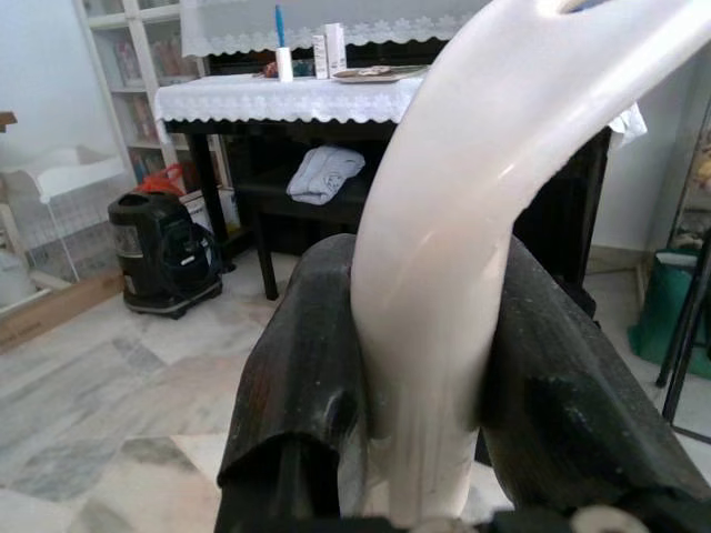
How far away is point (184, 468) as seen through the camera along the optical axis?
1.021 meters

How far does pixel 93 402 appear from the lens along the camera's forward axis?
1.225 metres

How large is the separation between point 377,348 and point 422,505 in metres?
0.040

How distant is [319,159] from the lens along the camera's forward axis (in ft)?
4.393

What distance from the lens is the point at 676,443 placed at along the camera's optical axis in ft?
0.213

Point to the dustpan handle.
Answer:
[467,211]

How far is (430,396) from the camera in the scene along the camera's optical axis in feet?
0.217

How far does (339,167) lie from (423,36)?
0.461 metres

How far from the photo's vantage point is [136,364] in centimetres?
135.8

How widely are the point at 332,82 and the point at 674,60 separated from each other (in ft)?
4.337

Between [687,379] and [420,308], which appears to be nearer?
[420,308]

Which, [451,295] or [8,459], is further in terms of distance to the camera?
[8,459]

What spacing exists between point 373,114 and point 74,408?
3.740 feet

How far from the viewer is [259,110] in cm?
139.0

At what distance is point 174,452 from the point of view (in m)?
1.062

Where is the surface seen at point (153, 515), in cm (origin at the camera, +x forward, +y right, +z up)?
(92.7, -42.1, -53.6)

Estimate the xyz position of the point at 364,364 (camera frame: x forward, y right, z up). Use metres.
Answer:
(0.067, 0.001, -0.016)

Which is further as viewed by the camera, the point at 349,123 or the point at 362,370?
the point at 349,123
